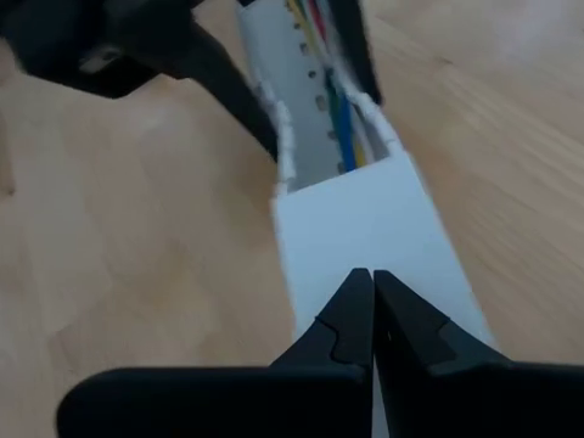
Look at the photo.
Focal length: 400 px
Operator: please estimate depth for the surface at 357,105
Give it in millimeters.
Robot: about 168 millimeters
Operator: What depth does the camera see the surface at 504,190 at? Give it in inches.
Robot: about 7.4 inches
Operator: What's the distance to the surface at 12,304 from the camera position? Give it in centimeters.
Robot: about 28.4 centimeters
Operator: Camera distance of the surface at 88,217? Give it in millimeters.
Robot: about 301 millimeters
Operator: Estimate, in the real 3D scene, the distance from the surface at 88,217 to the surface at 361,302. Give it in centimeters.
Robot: about 27.4 centimeters
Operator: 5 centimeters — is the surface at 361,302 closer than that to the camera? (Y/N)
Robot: N
